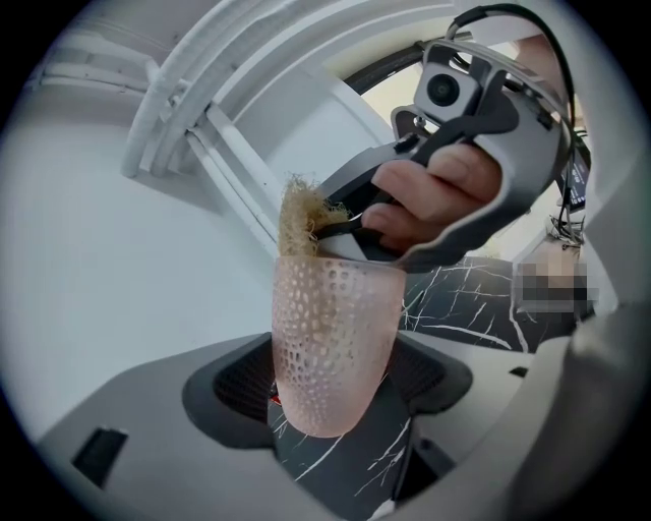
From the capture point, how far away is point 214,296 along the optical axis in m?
0.63

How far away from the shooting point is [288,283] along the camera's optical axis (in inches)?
2.49

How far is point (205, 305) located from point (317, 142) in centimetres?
98.2

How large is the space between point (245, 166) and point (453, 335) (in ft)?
3.02

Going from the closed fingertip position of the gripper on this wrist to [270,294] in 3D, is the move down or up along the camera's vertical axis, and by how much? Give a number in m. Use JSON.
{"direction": "down", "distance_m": 0.173}

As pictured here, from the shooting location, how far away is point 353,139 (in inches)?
26.41

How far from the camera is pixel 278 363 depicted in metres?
0.07

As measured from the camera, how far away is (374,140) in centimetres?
65.2

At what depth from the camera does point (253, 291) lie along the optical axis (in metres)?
0.83

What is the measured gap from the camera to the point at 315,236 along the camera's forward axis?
3.47 inches

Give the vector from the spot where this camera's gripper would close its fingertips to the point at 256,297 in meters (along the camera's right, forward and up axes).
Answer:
(-0.415, 0.717, -0.173)

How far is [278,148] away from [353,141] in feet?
1.39

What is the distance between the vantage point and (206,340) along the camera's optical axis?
1.615ft

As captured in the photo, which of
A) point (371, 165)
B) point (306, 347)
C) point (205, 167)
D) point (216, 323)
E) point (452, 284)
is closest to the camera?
point (306, 347)

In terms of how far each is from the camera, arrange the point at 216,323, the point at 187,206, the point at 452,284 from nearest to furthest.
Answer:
the point at 452,284 → the point at 216,323 → the point at 187,206

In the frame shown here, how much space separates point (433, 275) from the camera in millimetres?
383

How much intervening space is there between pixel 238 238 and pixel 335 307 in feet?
3.63

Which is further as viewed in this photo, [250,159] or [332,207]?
[250,159]

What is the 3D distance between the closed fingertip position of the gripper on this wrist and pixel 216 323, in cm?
71.8

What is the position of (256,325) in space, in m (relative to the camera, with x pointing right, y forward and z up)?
(-0.367, 0.722, -0.348)

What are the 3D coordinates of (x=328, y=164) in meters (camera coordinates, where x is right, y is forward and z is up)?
(0.004, 0.738, 0.501)

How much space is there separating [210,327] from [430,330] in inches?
30.76

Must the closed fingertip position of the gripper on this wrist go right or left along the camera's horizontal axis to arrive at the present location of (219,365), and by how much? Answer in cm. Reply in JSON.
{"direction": "left", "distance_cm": 4.6}

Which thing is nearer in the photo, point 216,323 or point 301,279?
point 301,279

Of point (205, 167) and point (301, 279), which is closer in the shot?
point (301, 279)

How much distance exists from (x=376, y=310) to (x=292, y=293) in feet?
0.12

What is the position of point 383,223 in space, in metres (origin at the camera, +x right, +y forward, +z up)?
(0.024, 0.061, 0.015)
